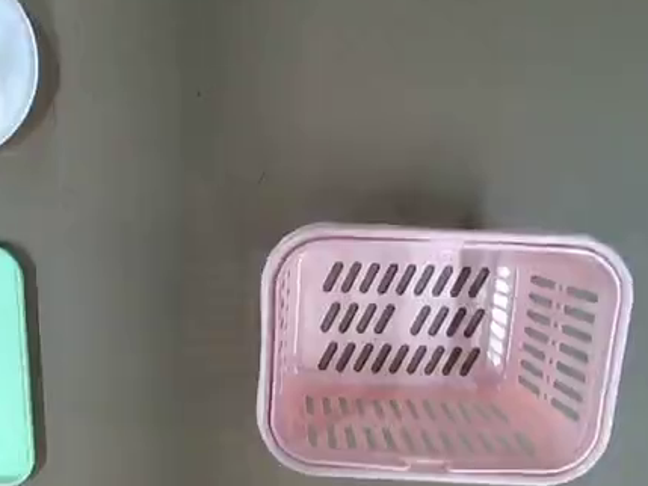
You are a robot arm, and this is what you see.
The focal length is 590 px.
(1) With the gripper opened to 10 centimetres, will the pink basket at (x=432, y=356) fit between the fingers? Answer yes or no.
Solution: no
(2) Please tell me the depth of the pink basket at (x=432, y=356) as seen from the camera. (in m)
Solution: around 0.596 metres
